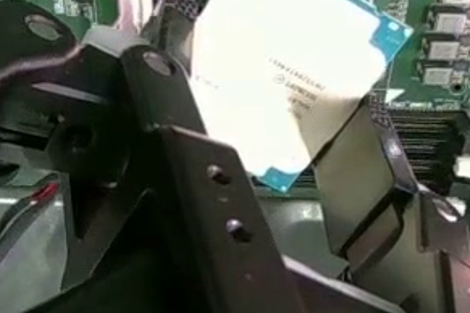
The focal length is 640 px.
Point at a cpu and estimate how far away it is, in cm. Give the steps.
Location: (286, 60)
Opposite edges: (196, 21), (351, 114)
Size in the image = √((351 − 196)² + (114 − 21)²) = 181 px
True size ≈ 4.4 cm
Depth = focal length × true size / size in the image = 640 × 4.4 / 181 = 15.6 cm
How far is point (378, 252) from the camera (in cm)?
12.4
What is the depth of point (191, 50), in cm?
14.4
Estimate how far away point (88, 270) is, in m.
0.10
